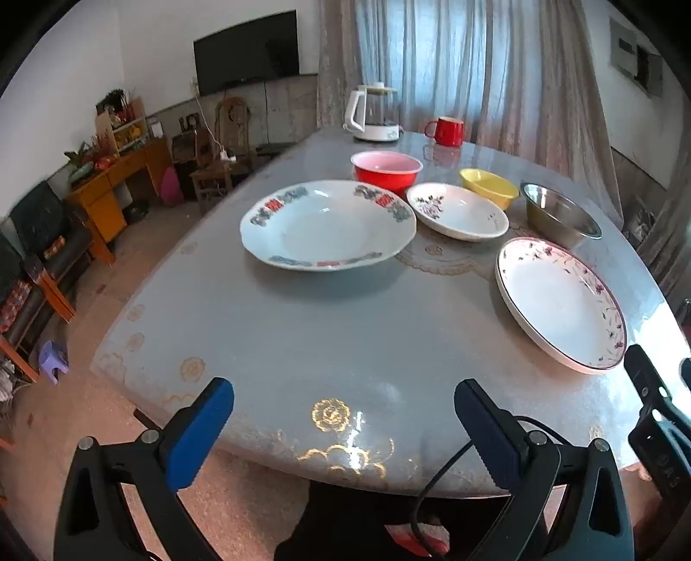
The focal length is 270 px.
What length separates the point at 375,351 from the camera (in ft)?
0.71

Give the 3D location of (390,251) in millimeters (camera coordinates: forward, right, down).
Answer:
(248, 44, -47)

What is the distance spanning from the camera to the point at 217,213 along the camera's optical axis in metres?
0.39

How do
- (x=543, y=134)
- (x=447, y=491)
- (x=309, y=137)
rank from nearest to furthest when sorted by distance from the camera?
(x=447, y=491)
(x=309, y=137)
(x=543, y=134)

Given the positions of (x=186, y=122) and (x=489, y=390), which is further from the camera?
(x=186, y=122)

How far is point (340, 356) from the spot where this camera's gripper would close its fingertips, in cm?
8.5

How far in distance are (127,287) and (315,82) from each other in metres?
2.08

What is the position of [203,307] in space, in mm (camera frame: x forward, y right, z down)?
(253, -148, 6)

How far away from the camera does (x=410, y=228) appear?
27.3cm

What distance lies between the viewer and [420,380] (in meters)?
0.20

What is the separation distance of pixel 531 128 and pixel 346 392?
204.1cm

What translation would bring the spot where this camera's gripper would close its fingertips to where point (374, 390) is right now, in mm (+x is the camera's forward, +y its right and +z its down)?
(63, 24, 33)

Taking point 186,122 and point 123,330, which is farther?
point 186,122

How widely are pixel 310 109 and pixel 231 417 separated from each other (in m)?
2.19

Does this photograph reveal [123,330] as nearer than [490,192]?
Yes

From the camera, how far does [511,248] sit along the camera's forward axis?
11.03 inches

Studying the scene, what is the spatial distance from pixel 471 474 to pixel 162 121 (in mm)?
3275

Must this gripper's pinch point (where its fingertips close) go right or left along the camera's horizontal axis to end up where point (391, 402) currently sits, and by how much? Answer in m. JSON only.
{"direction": "right", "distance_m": 0.036}

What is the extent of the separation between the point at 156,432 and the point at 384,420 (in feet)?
0.50

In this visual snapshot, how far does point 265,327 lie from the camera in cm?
23.5

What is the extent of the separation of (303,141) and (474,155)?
1.658 ft

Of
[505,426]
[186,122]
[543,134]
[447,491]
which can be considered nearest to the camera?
[505,426]

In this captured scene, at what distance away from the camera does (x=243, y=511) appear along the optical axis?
65.1 cm

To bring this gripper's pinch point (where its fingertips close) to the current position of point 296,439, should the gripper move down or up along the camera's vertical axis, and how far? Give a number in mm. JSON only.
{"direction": "down", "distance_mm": 64}

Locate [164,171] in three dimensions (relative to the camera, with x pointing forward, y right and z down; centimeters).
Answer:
(208.9, -190.1, -138.3)

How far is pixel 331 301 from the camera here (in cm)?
25.4

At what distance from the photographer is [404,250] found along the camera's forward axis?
30.6cm
